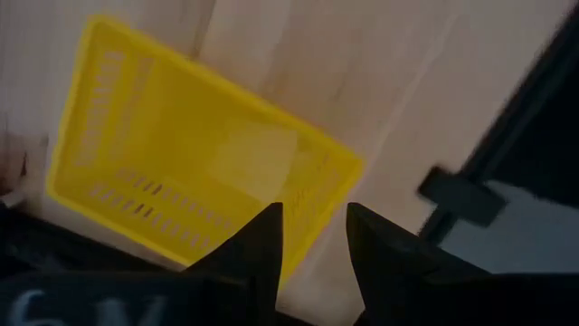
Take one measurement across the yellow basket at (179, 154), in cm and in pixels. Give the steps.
Actual size ≈ 17.0 cm
Edge pixels: (68, 102), (321, 230)
Size in the image = sqrt((321 - 68)^2 + (230 - 102)^2) = 284 px
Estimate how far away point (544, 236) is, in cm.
23.9
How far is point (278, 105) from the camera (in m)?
0.21
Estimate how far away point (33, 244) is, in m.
0.24
